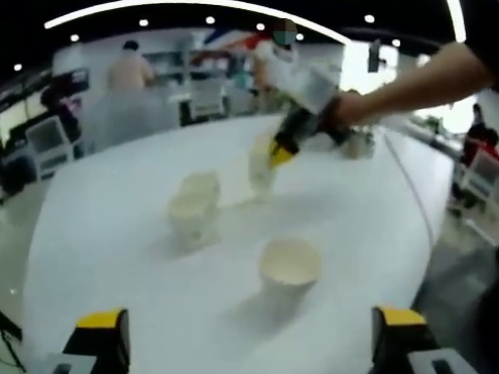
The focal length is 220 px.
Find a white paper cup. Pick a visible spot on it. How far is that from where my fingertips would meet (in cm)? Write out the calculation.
Where the fingertips would meet: pixel (241, 302), depth ≈ 12.4 cm
White paper cup: pixel (288, 263), depth ≈ 23.5 cm
Ahead = object depth − fingertip depth = 23.5 − 12.4 = 11.1 cm
Right of the fingertips ≈ 5.1 cm
Down from the fingertips ≈ -0.1 cm
Total distance = √(ahead² + right² + down²) = √(11.1² + 5.1² + (-0.1)²) = 12.2 cm
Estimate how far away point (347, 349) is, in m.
0.227
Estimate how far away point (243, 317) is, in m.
0.275
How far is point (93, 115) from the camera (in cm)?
77.7
